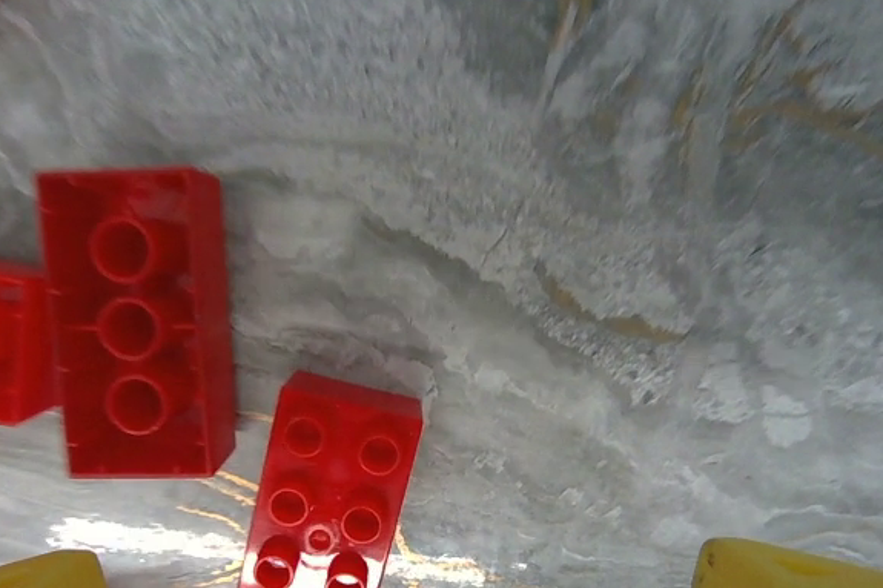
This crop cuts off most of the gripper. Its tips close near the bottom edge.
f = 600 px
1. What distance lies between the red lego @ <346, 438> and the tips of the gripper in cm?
Estimated at 4.1 centimetres.
